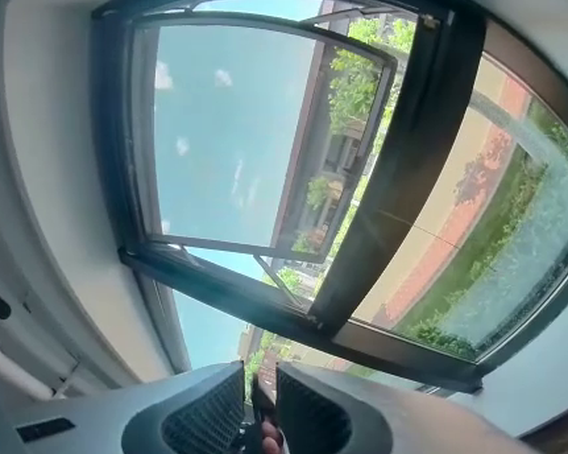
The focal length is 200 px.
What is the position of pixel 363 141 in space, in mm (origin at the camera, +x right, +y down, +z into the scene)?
(253, -275, 622)

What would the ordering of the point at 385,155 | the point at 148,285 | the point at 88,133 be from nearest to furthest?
the point at 385,155
the point at 88,133
the point at 148,285

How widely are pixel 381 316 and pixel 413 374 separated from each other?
24.6 cm

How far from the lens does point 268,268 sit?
0.76 metres

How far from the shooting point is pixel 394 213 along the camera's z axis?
384mm

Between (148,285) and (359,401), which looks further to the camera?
(148,285)

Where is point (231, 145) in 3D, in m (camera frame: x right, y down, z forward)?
(-0.159, -0.259, 0.607)

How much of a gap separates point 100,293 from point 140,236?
1.030 feet

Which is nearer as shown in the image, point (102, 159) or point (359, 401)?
point (359, 401)

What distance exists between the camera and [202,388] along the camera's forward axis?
0.06 metres

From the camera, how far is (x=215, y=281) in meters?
0.62

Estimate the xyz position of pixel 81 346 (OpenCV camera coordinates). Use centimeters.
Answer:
(-109.7, 60.4, 62.2)

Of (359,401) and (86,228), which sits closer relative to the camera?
(359,401)

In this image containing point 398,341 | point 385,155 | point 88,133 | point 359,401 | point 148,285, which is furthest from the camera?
point 148,285

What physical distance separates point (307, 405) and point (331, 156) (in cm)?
67.3

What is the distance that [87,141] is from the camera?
0.44 m

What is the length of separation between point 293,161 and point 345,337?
595mm

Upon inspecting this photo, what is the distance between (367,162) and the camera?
2.130 ft

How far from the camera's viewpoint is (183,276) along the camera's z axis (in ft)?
2.06

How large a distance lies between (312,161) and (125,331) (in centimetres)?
118.6

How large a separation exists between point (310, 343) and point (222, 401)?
1.967ft

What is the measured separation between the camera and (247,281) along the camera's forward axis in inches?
25.95

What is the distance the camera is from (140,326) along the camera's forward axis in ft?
2.87
